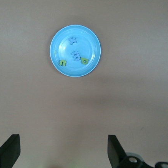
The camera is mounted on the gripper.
I'm wondering whether the blue plate seen at x=62, y=43 is less wide than 30 centimeters. Answer: yes
Estimate depth: the blue plate seen at x=62, y=43. Answer in a sentence. Answer: That's 59.0 centimeters.
